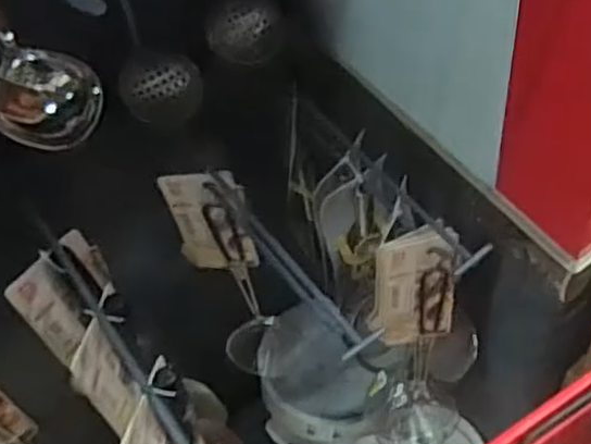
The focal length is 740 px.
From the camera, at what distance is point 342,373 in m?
1.165

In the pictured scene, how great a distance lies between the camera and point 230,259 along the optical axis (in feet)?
2.577

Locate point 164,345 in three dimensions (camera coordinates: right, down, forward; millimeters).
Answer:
(-189, 186, 1180)

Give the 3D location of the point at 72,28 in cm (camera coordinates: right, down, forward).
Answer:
(-17.3, -15.5, 63.4)

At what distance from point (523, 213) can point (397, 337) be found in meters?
0.171

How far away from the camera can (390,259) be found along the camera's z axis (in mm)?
612

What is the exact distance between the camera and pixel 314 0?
760 mm

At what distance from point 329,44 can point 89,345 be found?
0.378 metres

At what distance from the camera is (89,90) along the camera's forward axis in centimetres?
61.6

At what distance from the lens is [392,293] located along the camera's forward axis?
64.5 cm

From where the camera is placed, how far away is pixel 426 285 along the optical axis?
64.7 cm

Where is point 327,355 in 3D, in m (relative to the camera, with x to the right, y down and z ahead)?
(0.057, 0.211, 1.187)

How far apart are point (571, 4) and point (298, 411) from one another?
77.0 cm

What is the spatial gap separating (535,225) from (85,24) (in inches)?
16.10

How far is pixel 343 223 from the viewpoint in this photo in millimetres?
714

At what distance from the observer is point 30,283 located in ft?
2.154
